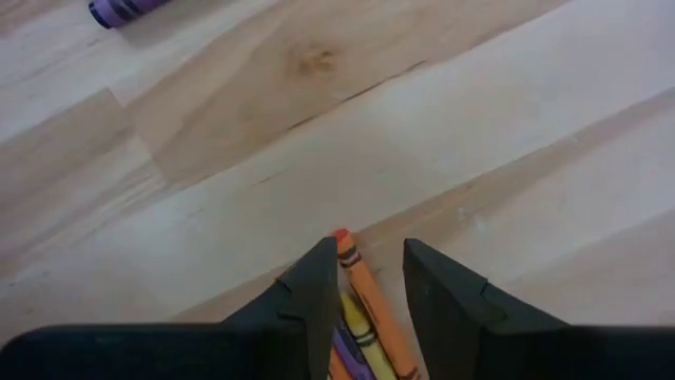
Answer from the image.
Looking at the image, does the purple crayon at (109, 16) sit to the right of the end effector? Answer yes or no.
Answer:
no
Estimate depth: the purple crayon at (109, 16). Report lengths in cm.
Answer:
Estimated at 10.8 centimeters.
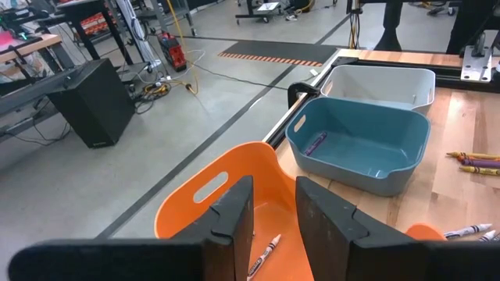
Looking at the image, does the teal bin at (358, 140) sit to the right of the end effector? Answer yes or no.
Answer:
yes
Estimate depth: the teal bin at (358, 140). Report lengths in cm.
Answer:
Estimated at 49.0 centimeters.
